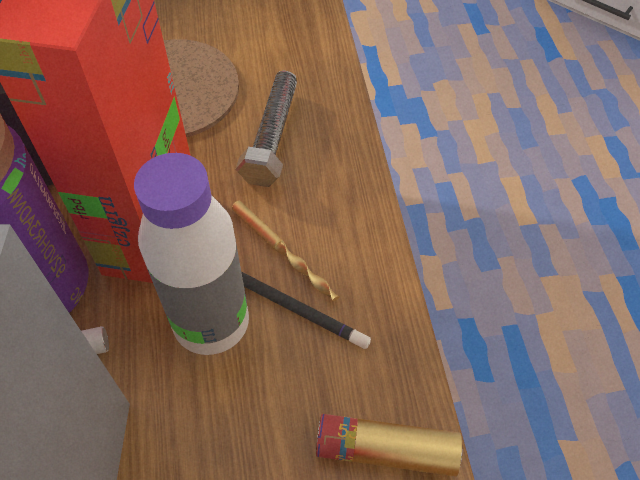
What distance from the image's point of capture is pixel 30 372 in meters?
0.238

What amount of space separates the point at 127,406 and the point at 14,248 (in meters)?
0.159

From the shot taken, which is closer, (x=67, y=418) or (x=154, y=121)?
(x=67, y=418)

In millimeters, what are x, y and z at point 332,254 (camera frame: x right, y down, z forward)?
(8, 9, 414)

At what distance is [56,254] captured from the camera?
352 millimetres

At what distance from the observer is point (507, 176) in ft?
4.058

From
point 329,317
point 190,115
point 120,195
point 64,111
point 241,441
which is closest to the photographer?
point 64,111

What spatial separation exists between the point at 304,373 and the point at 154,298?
0.098 meters

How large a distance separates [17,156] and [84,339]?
9.0 cm

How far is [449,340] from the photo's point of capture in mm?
1063

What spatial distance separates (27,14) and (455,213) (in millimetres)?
994

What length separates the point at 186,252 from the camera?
0.296 metres

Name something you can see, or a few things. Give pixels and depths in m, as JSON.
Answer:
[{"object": "bottle", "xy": [191, 254], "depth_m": 0.298}, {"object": "pen", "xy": [306, 311], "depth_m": 0.386}]

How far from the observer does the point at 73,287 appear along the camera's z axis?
14.90 inches

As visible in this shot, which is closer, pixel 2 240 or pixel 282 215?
pixel 2 240

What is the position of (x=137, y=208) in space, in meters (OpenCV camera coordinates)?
(-0.090, -0.016, 0.339)

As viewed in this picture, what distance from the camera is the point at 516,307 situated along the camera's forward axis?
1.095 meters

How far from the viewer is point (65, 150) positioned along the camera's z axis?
0.305 m
